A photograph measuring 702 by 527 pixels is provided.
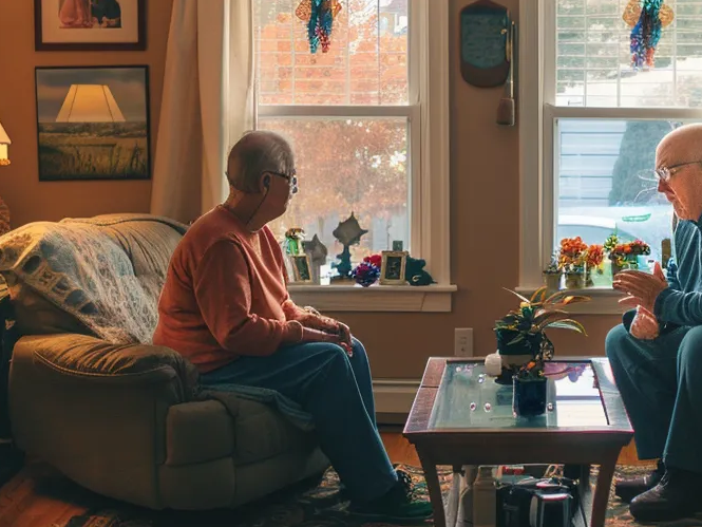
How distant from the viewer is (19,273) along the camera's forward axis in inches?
167

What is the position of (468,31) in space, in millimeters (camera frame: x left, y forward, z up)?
(-449, 5128, 888)

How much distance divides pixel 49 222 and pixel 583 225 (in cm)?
202

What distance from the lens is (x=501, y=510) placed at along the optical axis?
3.27 m

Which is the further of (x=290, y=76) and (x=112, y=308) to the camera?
(x=290, y=76)

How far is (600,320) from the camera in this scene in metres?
5.22

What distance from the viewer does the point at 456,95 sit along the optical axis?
5.19 metres

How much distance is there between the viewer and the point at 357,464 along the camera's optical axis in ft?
13.0

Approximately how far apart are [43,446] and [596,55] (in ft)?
8.31

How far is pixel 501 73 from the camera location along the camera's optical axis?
16.8ft

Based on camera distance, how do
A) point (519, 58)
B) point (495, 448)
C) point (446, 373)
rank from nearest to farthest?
point (495, 448) < point (446, 373) < point (519, 58)

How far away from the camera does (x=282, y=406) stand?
4000 mm

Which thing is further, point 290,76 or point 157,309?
point 290,76

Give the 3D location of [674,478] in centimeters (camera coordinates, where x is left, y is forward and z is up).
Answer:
(-94, 386, -63)

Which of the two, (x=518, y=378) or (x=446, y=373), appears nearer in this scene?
(x=518, y=378)

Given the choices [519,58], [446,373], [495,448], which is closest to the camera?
[495,448]

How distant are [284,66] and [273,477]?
1951mm

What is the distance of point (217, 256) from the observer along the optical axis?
3.86 metres

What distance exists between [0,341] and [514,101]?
2.07 meters

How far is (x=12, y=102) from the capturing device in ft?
17.8

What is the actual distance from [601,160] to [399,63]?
881mm

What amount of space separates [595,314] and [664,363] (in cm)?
113

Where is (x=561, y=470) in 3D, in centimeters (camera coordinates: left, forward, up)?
(-63, 402, -62)
